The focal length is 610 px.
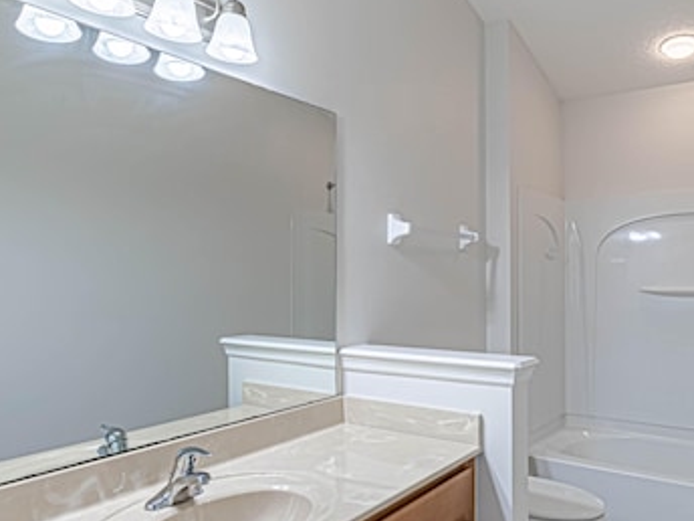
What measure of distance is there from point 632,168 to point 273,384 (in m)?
2.76

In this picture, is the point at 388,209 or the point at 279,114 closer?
the point at 279,114

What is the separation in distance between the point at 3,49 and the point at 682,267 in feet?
11.2

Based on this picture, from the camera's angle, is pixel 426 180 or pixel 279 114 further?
pixel 426 180

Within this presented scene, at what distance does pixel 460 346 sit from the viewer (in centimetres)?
282

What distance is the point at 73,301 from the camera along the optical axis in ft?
4.84

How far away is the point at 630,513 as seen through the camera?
2.76m

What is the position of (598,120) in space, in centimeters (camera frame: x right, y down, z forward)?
(158, -87, 373)

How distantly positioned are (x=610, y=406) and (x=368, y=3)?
2.74m

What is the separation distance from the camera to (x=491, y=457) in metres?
1.77

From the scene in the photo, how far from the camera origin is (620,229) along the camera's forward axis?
3.64 m

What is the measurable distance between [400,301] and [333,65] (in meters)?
0.90

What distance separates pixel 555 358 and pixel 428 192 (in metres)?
1.66

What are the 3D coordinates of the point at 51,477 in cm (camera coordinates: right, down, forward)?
(-61, 45, 134)

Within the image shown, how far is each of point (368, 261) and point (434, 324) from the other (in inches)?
22.1

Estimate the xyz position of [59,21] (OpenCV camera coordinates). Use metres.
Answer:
(-0.63, -0.53, 1.45)

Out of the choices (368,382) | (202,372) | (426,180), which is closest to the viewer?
(202,372)

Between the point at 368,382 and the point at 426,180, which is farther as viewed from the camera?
the point at 426,180

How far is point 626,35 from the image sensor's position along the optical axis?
121 inches

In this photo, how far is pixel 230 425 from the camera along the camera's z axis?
67.3 inches

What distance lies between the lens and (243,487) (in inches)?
59.2

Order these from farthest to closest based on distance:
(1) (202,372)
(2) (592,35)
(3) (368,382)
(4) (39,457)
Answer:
1. (2) (592,35)
2. (3) (368,382)
3. (1) (202,372)
4. (4) (39,457)

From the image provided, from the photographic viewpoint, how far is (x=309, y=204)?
2036 mm
